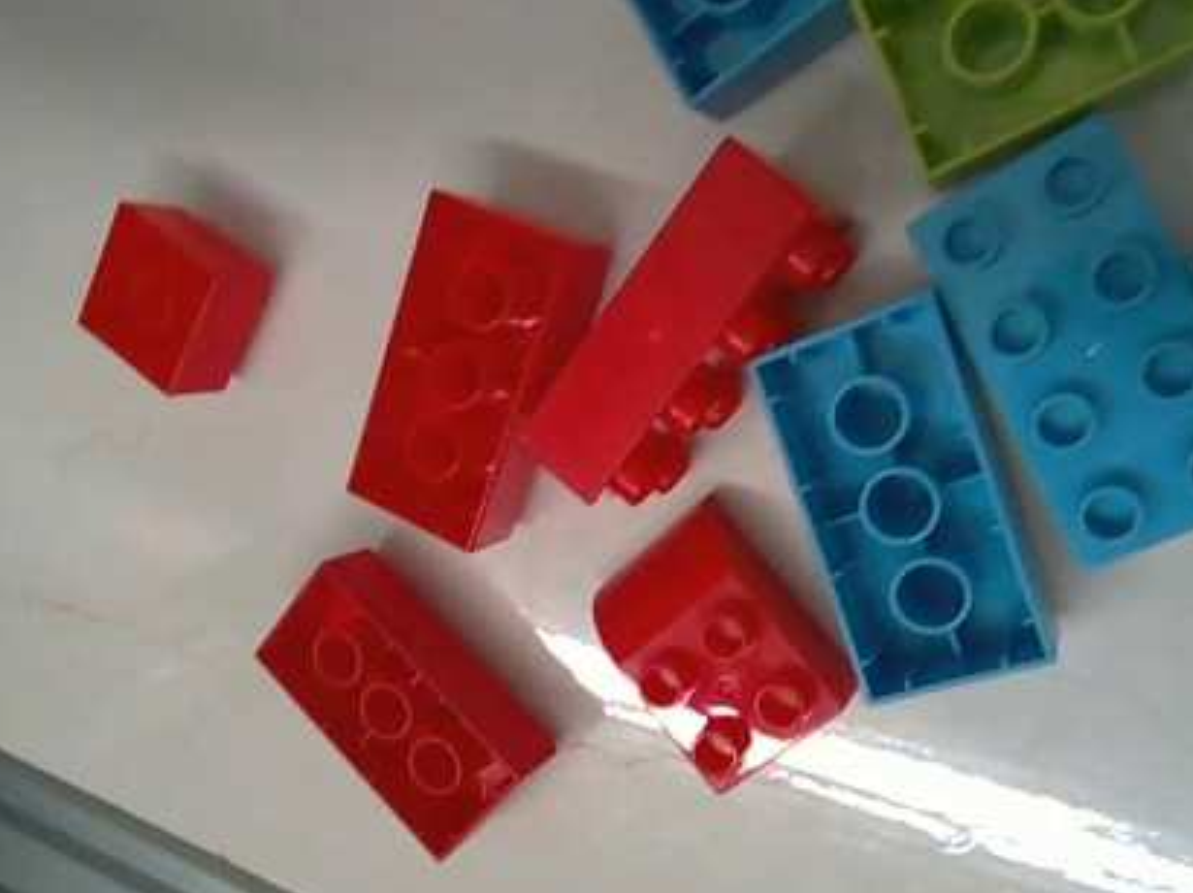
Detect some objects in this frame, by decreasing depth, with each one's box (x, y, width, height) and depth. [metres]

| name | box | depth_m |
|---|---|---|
| red toy brick | [79, 201, 195, 195] | 0.249 |
| red toy brick | [256, 550, 300, 311] | 0.245 |
| red toy brick | [349, 192, 259, 358] | 0.218 |
| red toy brick | [594, 497, 264, 297] | 0.214 |
| red toy brick | [527, 140, 331, 363] | 0.193 |
| blue toy brick | [757, 294, 299, 407] | 0.192 |

